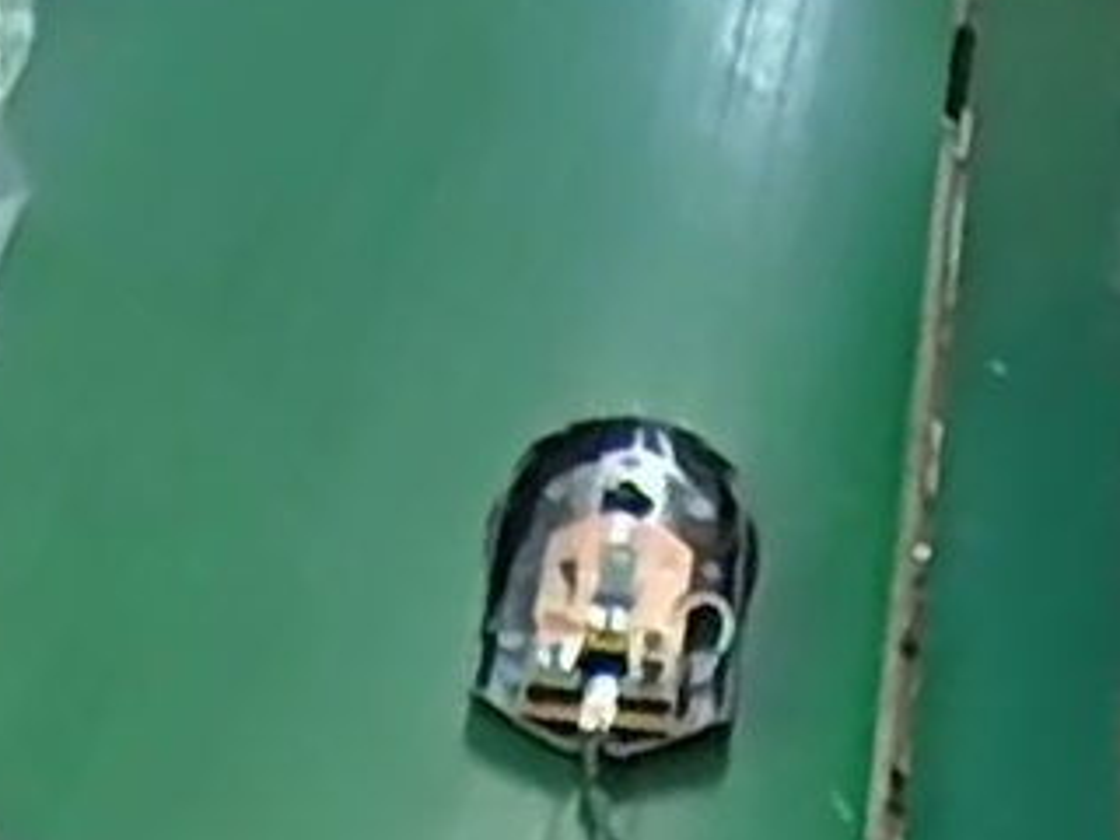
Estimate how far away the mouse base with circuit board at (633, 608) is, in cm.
56.4
